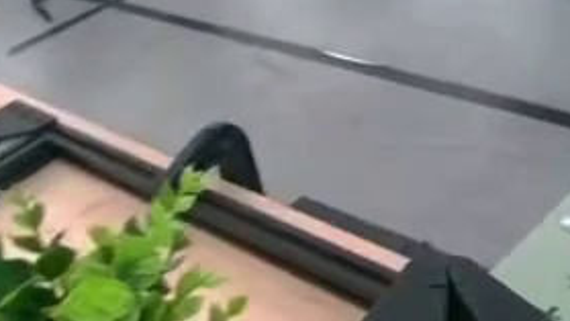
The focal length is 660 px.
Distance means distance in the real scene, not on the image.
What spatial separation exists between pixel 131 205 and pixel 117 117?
6.283 feet

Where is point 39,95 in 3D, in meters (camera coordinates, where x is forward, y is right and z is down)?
(2.568, -0.877, -0.237)

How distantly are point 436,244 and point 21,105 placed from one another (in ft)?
3.784

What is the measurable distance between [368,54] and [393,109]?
1.268 ft

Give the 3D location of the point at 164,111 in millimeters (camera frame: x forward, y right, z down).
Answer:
(2318, -394, -164)

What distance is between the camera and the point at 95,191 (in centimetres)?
50.4

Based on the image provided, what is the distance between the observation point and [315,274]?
1.272 ft

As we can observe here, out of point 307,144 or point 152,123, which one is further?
point 152,123

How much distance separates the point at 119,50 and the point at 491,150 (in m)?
1.609

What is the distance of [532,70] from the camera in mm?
2072

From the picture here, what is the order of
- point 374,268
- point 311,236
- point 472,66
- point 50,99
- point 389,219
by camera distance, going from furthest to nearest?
point 50,99, point 472,66, point 389,219, point 311,236, point 374,268

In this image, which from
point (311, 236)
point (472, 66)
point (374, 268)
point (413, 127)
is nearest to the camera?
point (374, 268)

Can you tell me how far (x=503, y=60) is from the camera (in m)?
2.153

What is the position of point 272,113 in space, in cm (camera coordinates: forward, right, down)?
(217.9, -3.1, -15.1)

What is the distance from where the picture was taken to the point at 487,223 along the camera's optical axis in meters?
1.572

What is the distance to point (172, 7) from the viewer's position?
3.014m

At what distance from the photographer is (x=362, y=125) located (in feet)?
6.644

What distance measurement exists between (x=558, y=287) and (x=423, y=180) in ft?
5.237

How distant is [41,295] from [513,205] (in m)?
1.524

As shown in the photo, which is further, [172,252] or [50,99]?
[50,99]

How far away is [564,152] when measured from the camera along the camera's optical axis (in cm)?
171.4

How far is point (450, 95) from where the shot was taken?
2.048 meters

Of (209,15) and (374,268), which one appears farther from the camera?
(209,15)
